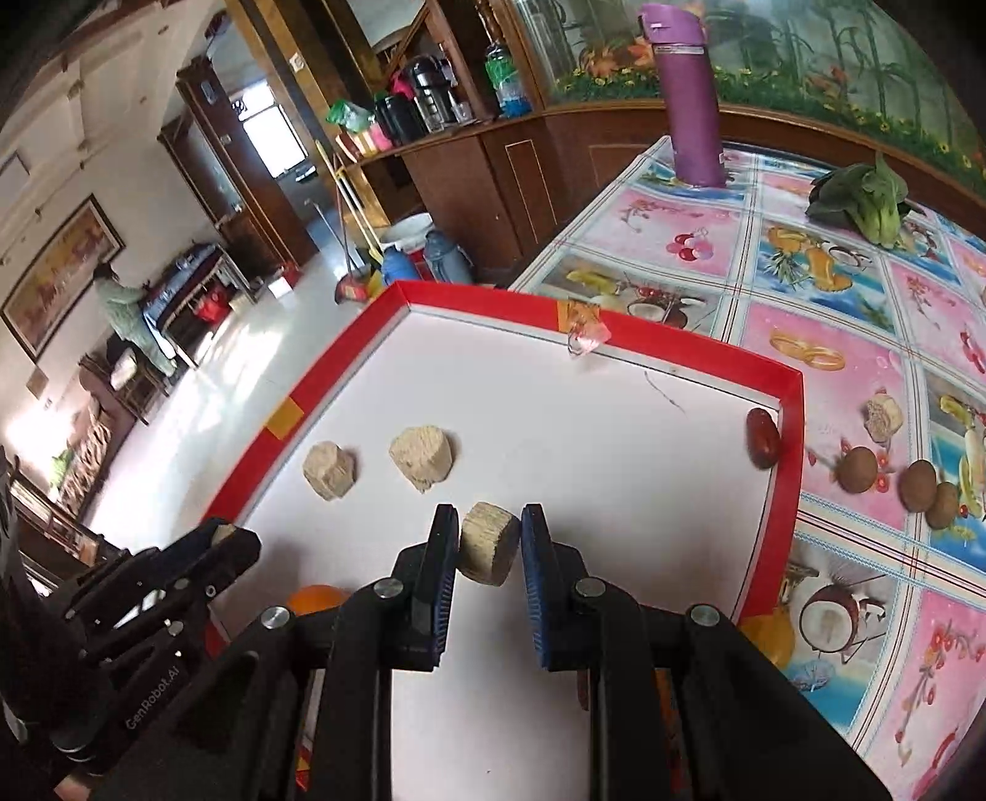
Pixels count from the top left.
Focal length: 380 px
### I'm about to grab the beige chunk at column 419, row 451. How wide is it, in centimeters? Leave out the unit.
2.6

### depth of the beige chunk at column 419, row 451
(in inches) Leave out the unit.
6.9

